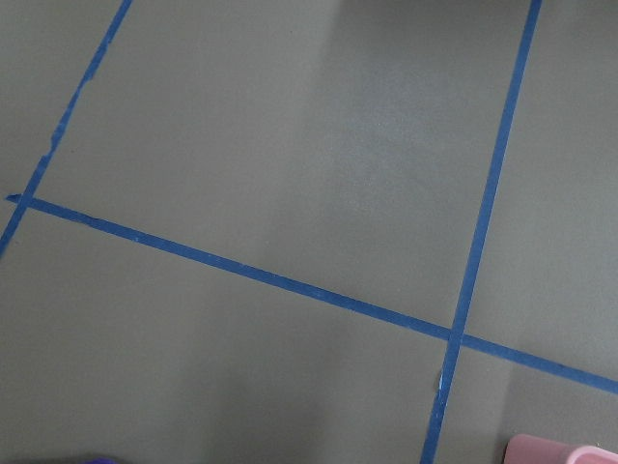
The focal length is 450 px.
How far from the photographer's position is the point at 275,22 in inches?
17.78

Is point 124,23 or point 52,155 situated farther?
point 124,23

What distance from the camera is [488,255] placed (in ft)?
1.284

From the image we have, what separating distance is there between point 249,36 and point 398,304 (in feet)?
0.982

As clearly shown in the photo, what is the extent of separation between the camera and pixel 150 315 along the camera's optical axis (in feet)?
1.247

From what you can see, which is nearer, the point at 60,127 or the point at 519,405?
the point at 519,405

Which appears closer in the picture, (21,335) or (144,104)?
(21,335)

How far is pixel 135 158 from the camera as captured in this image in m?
0.416

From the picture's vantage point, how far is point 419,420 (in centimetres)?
35.8

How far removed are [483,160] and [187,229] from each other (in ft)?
0.910

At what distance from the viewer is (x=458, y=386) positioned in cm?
36.4

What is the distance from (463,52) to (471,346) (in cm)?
28.1

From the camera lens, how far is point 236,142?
42.0cm

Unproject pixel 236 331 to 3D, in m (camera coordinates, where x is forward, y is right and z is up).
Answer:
(0.377, -0.063, -0.085)

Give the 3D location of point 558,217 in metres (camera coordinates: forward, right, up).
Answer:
(0.399, 0.222, 0.011)

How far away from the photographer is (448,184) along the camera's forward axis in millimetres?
408

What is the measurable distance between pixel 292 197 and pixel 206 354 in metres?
0.154

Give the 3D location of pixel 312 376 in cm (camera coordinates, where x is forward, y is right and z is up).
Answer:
(36.7, 0.2, -12.0)

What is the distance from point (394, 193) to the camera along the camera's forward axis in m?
0.406

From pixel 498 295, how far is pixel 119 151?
36.6cm

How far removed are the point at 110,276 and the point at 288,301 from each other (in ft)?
0.512

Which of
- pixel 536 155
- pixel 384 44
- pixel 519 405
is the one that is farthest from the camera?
pixel 384 44

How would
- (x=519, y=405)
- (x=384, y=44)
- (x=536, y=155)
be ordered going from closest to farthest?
(x=519, y=405)
(x=536, y=155)
(x=384, y=44)
